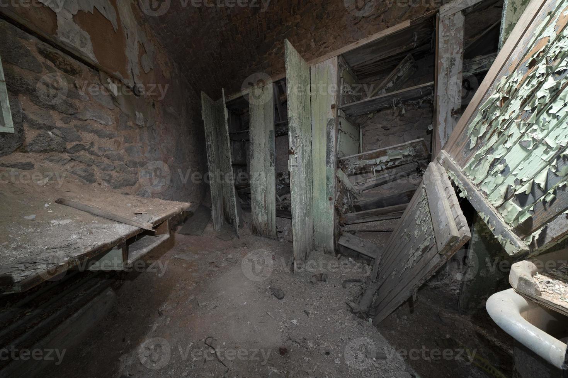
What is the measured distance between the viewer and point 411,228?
1.46 metres

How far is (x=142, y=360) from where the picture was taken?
4.46ft

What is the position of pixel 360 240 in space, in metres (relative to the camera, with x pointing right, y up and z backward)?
(1.06, -0.71, -2.47)

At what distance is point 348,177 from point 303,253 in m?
1.20

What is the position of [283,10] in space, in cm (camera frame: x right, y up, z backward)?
(0, 296, -296)

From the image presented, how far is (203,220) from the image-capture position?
369cm

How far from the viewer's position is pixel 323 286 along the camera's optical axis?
207cm

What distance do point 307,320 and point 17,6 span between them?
11.3ft

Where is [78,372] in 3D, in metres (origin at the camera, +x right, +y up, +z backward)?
(-1.41, -1.26, -1.23)

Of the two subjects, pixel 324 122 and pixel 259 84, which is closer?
pixel 324 122

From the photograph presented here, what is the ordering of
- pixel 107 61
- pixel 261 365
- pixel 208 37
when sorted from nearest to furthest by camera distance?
pixel 261 365, pixel 107 61, pixel 208 37

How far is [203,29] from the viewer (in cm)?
317

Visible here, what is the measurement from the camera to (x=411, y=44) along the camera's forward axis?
2012 mm

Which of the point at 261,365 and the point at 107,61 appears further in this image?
the point at 107,61

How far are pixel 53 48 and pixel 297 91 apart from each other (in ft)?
7.44

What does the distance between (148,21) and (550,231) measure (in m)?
4.57

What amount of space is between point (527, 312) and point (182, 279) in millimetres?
2683

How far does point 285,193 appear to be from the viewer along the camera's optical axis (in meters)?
3.43

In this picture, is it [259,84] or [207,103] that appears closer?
[259,84]

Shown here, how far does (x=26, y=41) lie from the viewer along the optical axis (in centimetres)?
141

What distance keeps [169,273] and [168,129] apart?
2360 millimetres

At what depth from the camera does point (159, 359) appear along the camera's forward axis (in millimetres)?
1377

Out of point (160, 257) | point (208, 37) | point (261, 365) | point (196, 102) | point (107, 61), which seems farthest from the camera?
point (196, 102)
